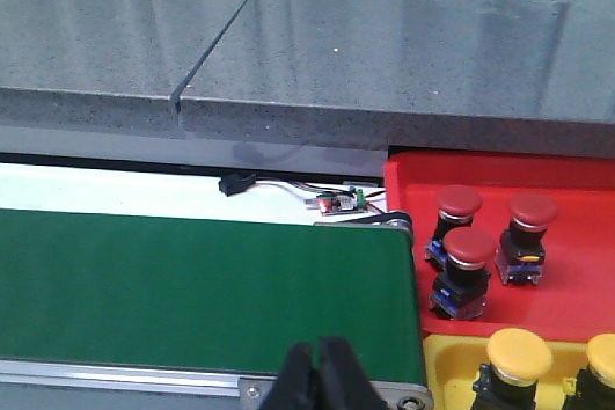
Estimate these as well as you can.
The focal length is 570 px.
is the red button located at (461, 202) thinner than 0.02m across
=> No.
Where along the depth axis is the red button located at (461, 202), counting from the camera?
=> 46.2cm.
